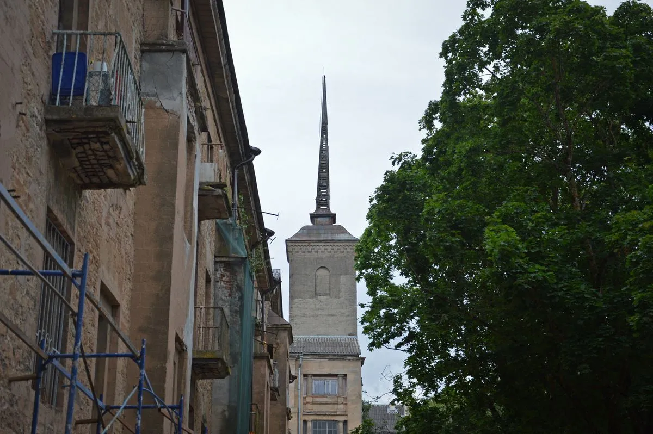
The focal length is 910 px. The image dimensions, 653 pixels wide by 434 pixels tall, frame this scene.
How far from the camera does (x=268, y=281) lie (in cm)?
3400

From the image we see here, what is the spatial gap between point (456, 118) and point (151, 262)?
44.4ft

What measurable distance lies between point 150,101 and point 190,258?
292 centimetres

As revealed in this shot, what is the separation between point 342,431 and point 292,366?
575cm

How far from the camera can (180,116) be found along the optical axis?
14.5m

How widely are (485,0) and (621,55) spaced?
5.06 meters

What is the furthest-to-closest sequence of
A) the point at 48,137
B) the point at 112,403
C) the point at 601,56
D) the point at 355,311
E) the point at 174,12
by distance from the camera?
the point at 355,311 → the point at 601,56 → the point at 174,12 → the point at 112,403 → the point at 48,137

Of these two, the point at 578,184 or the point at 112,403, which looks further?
the point at 578,184

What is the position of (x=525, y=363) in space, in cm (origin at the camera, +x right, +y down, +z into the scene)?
(431, 318, 1964)

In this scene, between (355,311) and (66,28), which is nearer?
(66,28)

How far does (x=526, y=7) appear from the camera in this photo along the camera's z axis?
2212cm

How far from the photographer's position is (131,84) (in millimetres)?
11016

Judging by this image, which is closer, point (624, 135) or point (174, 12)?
point (174, 12)

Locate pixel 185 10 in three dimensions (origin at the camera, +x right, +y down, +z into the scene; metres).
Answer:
(-2.49, -3.65, 15.98)

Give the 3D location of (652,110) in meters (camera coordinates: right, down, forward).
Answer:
(8.06, -2.63, 22.41)

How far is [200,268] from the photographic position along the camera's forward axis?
19.1 m

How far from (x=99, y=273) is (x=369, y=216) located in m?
13.0

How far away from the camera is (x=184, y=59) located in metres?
14.7

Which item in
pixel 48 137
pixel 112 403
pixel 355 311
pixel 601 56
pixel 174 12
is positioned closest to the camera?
pixel 48 137

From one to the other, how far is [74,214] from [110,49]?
2.96m

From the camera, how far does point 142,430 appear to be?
13266 millimetres

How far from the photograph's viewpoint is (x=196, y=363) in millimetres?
17359

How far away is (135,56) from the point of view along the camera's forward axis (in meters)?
13.9
